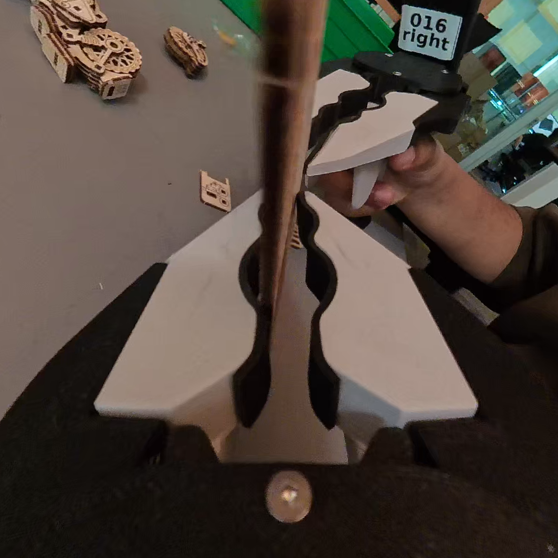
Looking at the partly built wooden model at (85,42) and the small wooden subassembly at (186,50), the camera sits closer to the partly built wooden model.
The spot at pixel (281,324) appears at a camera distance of 238 millimeters.
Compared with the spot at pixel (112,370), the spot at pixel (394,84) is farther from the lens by 148 millimeters.
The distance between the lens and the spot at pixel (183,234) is 220 millimeters.
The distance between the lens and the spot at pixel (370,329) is 80 millimeters.
